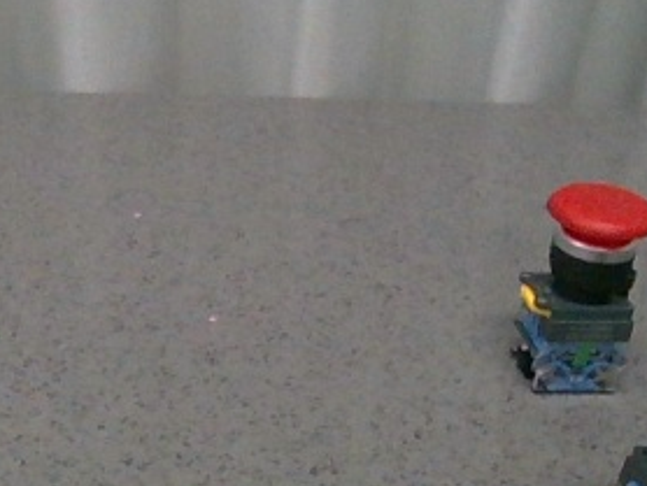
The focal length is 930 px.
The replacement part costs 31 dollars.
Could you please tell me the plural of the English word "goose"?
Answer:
Geese
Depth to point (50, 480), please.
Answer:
30.7cm
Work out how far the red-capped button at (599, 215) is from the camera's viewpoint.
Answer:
35.0cm
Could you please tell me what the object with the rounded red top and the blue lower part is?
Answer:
It is a mushroom-head push-button switch.
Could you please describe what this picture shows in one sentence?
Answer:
A push-button switch with a red, mushroom-shaped cap stands on a speckled grey surface, with part of another dark object at the bottom right corner.
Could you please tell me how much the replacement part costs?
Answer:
The replacement part costs 31 dollars.
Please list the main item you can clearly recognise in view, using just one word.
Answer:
Button
